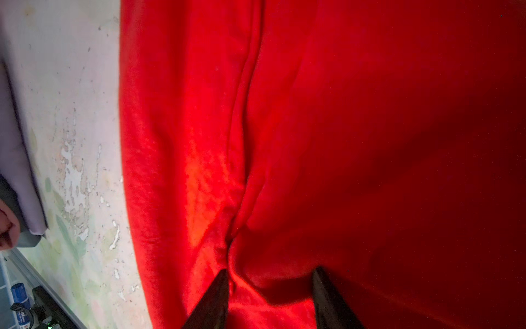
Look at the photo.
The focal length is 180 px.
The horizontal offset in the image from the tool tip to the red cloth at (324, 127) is 1.0 in to the right.
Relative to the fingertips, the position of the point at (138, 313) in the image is lower.
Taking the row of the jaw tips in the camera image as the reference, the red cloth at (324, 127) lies above it.
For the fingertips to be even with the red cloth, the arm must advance 0.6 in.
